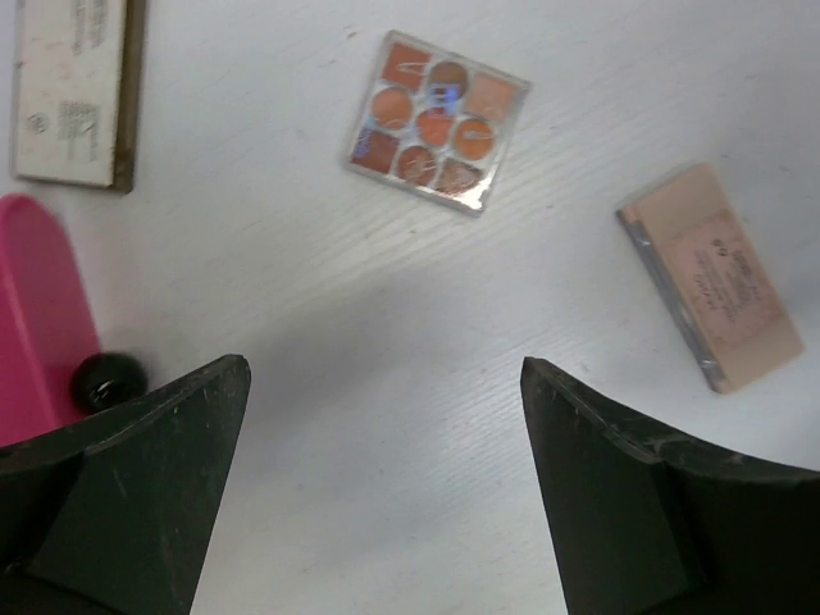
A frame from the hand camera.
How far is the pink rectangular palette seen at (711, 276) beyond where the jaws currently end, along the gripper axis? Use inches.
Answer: Around 3.3 inches.
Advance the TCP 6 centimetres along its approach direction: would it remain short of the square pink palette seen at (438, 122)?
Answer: Yes.
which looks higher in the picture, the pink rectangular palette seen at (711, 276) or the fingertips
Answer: The pink rectangular palette seen at (711, 276).
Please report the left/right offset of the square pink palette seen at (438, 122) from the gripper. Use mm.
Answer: Right 22 millimetres.
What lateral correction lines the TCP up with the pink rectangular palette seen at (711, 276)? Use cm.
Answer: Right 15.3 centimetres.
